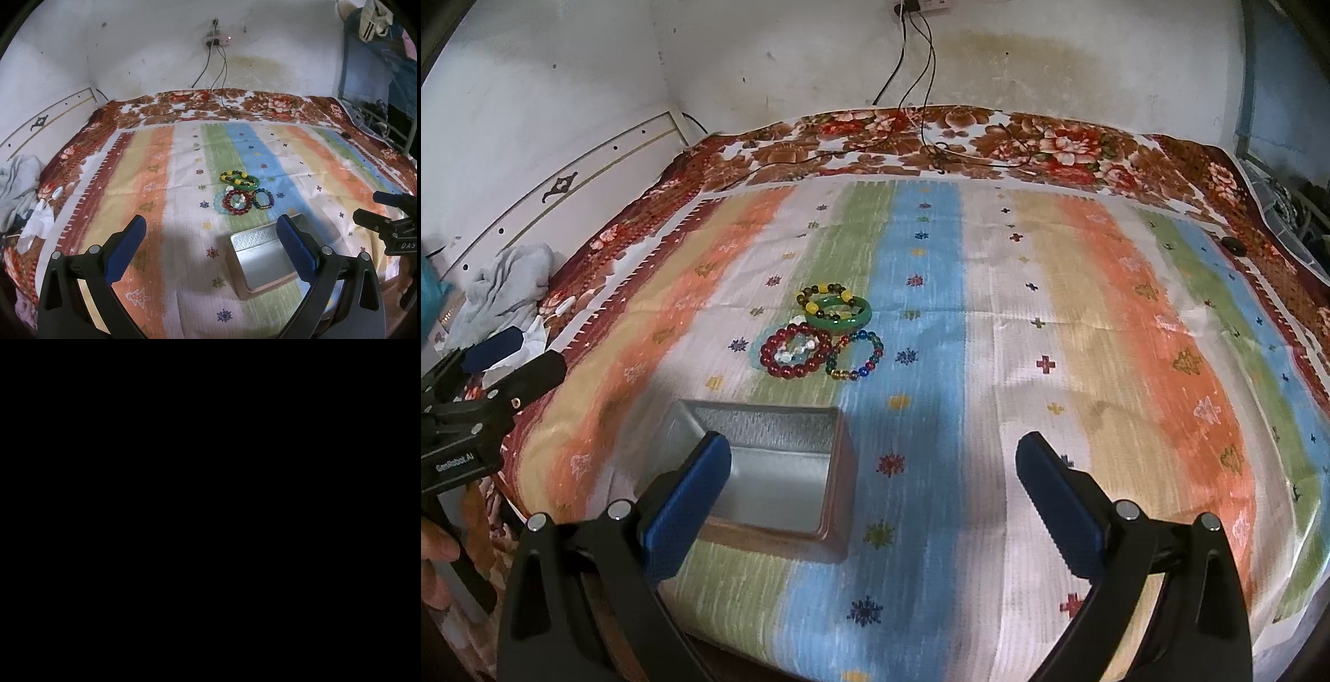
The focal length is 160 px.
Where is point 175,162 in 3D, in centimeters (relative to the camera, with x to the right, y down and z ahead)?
(-10.8, -3.0, 47.7)

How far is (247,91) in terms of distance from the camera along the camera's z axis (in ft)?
3.24

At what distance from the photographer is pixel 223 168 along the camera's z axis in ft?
1.50

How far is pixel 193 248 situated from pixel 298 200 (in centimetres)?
27.4

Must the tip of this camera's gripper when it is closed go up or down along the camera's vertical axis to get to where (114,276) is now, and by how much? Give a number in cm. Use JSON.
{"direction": "down", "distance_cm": 1.8}

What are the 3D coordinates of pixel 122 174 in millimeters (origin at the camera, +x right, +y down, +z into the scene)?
(-268, 6, 428)

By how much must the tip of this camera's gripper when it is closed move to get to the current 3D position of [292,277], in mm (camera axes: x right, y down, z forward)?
(116, 116, 41)

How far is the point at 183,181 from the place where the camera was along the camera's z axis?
40.7 cm

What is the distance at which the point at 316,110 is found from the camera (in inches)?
37.34

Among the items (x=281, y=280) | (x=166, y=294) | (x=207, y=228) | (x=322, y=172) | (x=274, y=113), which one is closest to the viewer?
(x=281, y=280)

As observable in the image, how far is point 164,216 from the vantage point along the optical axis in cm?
31.9

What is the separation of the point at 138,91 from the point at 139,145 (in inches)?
27.79

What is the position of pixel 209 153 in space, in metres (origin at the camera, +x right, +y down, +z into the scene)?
(-0.008, -0.060, 0.518)

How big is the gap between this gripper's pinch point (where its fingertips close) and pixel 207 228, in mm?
187

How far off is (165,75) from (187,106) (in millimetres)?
340

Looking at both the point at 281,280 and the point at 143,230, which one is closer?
the point at 143,230

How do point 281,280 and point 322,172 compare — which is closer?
point 281,280

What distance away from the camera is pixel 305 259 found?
6.4cm

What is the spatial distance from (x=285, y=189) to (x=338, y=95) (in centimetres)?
144.3

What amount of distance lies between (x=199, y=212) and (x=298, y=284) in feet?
0.81

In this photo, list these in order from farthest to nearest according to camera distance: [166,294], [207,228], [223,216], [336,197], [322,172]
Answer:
[322,172] → [336,197] → [223,216] → [207,228] → [166,294]

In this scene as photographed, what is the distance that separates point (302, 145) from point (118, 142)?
2.529 feet

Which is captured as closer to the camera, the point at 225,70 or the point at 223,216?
the point at 223,216

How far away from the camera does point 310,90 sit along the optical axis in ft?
3.42

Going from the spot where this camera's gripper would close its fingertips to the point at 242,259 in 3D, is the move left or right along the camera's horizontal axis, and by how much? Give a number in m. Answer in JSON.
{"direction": "right", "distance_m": 0.053}

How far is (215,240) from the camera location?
281 millimetres

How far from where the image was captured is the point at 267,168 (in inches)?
18.02
